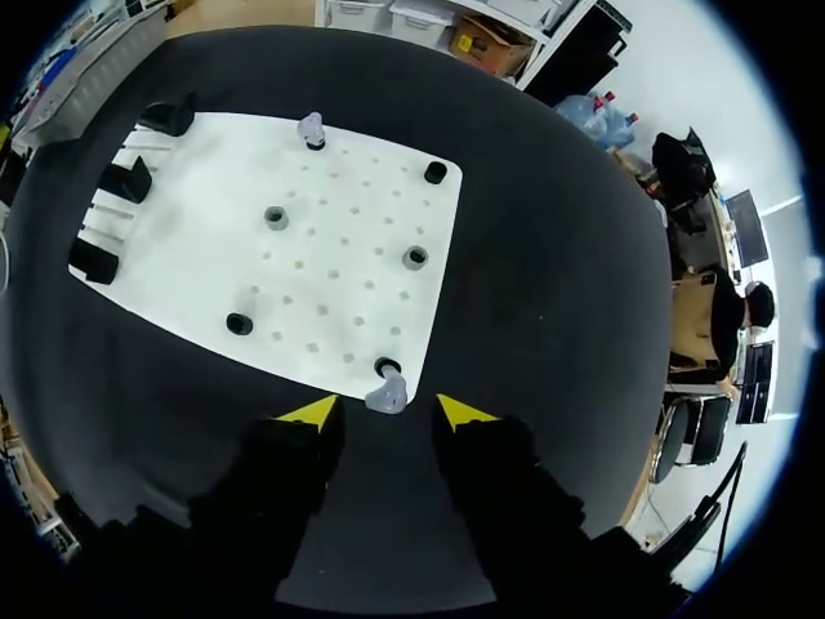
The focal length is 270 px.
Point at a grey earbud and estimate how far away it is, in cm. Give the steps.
Pixel: (386, 392)
Edges: (379, 412), (400, 374)
Size in pixels = sqrt((400 - 379)^2 + (412 - 374)^2) = 43 px
Physical size ≈ 1.8 cm
Distance = focal length * physical size / size in pixels = 270 * 1.8 / 43 = 11.3 cm
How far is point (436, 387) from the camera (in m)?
0.153
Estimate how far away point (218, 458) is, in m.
0.119
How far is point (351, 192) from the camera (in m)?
0.152
